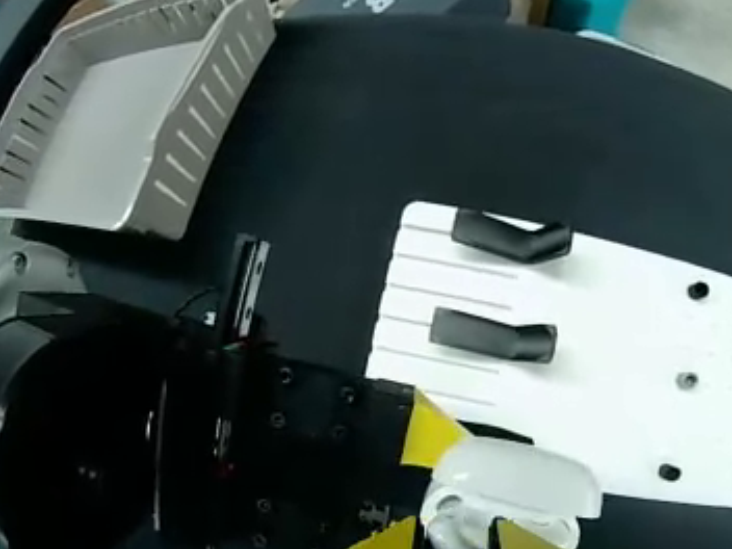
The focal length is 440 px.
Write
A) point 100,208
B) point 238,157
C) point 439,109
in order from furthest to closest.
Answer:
point 100,208
point 238,157
point 439,109

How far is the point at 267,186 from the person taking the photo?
328 millimetres

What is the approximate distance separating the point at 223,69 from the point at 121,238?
168mm

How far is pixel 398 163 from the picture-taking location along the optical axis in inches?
12.04

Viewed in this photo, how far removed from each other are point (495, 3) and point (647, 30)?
1.00m

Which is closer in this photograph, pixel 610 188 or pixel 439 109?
pixel 610 188

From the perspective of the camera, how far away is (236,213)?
32.9 centimetres

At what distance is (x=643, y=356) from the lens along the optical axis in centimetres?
22.7

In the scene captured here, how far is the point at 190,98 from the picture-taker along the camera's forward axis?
0.29m

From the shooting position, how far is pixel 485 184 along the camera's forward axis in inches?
11.29

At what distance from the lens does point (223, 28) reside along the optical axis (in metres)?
0.29

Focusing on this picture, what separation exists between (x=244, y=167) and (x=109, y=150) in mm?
193

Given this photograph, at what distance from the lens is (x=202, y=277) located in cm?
32.2

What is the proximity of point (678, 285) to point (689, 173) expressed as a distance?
0.10 meters

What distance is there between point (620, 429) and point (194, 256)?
1.072ft

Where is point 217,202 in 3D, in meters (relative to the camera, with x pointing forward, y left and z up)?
(0.336, 0.120, 0.060)

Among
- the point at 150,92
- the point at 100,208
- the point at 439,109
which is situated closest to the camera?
the point at 439,109

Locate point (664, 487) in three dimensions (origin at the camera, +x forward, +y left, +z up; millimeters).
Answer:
(202, -184, -129)

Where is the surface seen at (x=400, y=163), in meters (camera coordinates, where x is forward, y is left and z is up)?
(0.306, -0.022, 0.079)

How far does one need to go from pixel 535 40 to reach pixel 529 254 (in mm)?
206

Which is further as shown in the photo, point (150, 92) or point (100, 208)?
point (150, 92)

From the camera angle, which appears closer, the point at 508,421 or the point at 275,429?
the point at 275,429

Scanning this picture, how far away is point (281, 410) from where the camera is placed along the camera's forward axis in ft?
0.42
